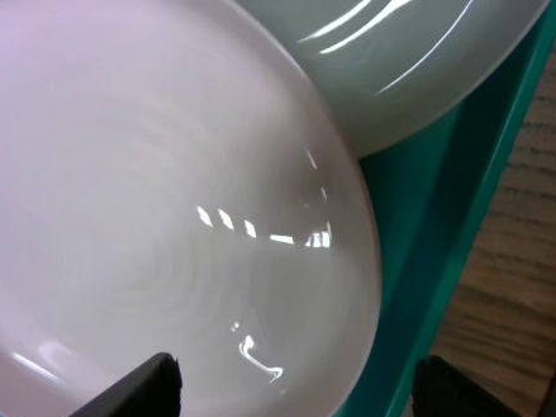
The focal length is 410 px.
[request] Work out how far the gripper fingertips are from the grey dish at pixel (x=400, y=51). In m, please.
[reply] 0.105 m.
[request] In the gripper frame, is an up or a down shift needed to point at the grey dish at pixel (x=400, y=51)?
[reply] Up.
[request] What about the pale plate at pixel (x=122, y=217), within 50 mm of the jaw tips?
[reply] No.
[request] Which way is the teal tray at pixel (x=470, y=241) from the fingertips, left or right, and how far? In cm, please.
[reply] Right: 5.6 cm.
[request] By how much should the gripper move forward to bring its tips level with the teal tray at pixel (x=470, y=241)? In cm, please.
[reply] 4.5 cm.
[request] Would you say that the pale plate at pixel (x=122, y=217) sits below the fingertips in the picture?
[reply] No.
